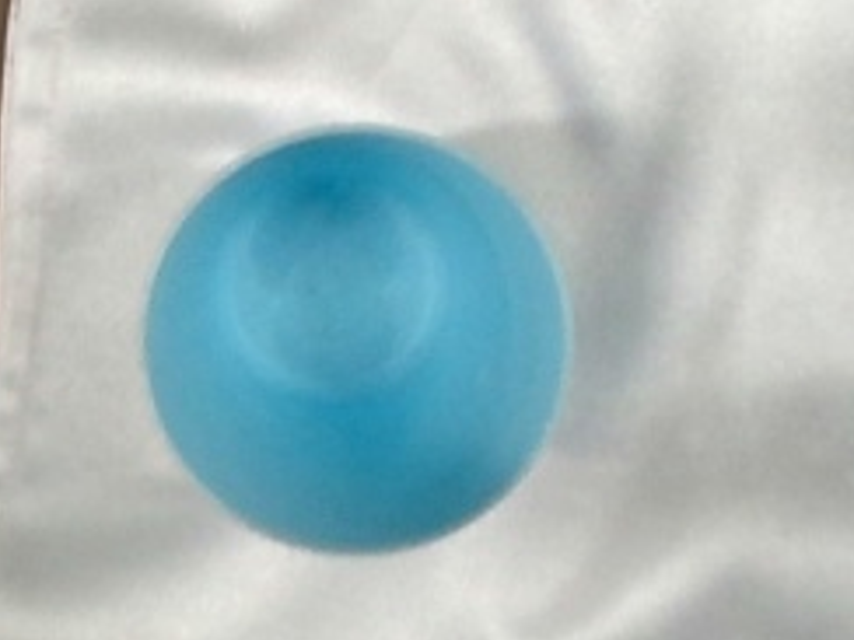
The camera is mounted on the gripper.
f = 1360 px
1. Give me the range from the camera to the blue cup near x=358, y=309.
Roughly 23.2cm
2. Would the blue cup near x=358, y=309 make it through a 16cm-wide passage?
Yep
